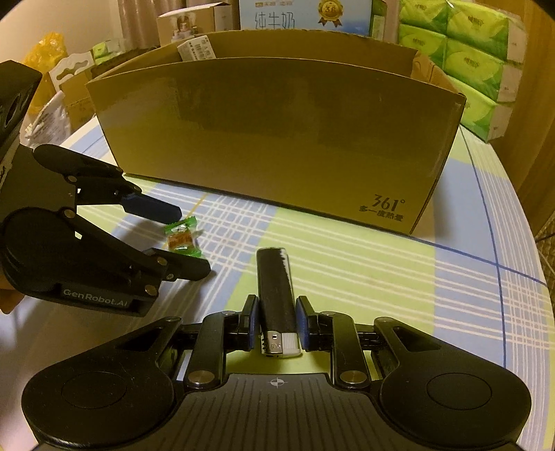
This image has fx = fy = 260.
Question: How far into the scene is pixel 275,61, counting from the camera in metres?
Answer: Close to 0.129 m.

Question: How far into the scene is the small carton at pixel 195,48, counting from the camera in metres?
Answer: Close to 0.273 m.

Question: How far into the scene is the lighter at pixel 276,295, counting from the camera in metres?
Answer: Close to 0.145 m.

Question: How far into the scene is pixel 352,220, counting from the camera in metres?
Answer: Close to 0.218 m.

Question: How far into the scene is pixel 64,142, counting from the camera in metres?
Answer: Close to 0.373 m.

Question: How far into the scene is pixel 152,154, counting from the camera in metres?
Answer: Close to 0.232 m.

Question: Distance of pixel 446,139 from the lens in metres?
Answer: 0.128 m or so.

